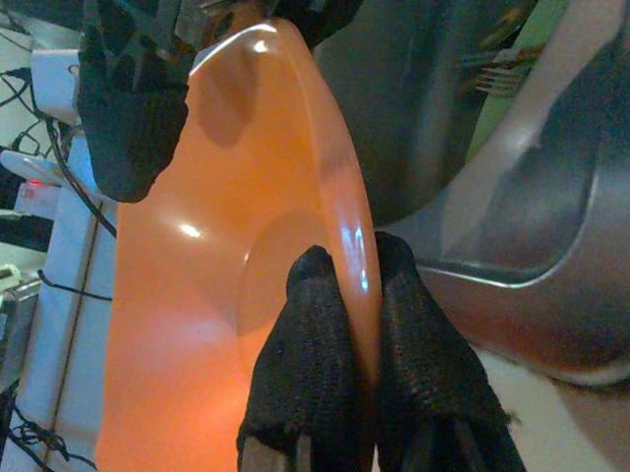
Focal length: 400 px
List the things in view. Orange container, black gripper fingers, metal basin, fork, cables
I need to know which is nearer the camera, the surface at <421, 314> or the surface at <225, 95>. surface at <421, 314>
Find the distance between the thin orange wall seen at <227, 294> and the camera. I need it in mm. 214
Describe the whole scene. Black-covered gripper fingers hold the edge of a glossy orange container that fills much of the view. To the right is a shiny metal basin, with the tines of a fork visible near the top. Dark cables and pale equipment or furniture are on the left.
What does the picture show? A gripper with black, fabric-like fingertips is pinching the rim of a shiny orange bowl-like container beside a metal basin.
